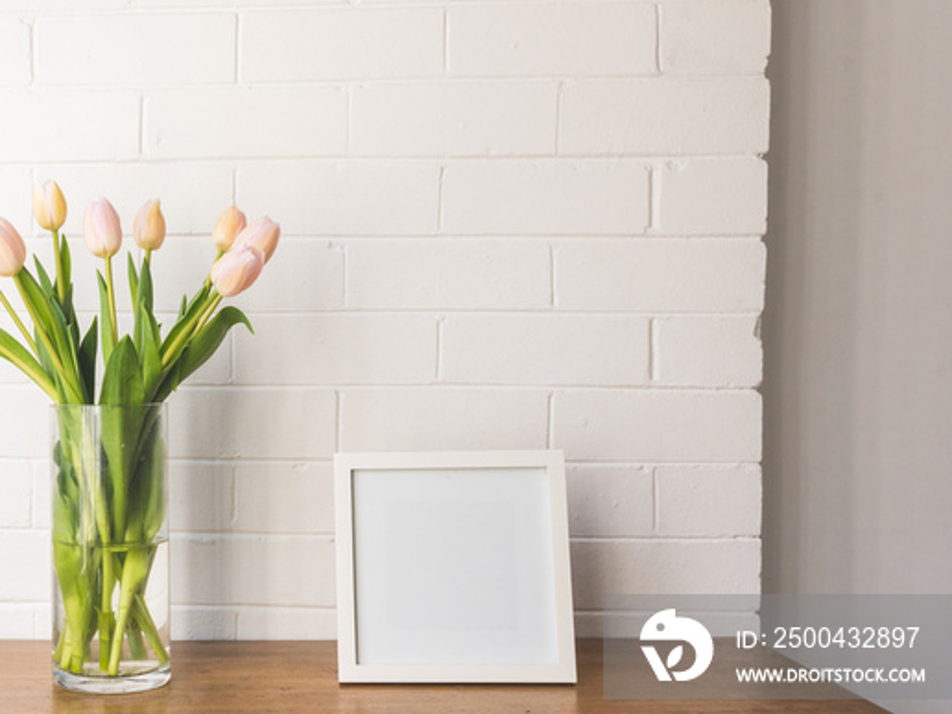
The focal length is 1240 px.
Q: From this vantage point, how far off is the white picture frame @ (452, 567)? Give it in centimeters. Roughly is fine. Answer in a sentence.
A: The range from the camera to the white picture frame @ (452, 567) is 137 centimeters.
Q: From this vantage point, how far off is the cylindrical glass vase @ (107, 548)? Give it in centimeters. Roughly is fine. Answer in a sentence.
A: The range from the camera to the cylindrical glass vase @ (107, 548) is 129 centimeters.
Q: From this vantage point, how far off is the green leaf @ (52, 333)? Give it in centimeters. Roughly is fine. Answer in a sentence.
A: The range from the camera to the green leaf @ (52, 333) is 133 centimeters.
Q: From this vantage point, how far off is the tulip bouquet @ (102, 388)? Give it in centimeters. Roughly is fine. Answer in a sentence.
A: The range from the camera to the tulip bouquet @ (102, 388) is 131 centimeters.
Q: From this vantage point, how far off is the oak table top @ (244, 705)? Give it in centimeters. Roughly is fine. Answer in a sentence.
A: The range from the camera to the oak table top @ (244, 705) is 125 centimeters.
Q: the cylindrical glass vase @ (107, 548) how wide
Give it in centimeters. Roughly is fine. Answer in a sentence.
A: For the cylindrical glass vase @ (107, 548), the width is 12 centimeters.
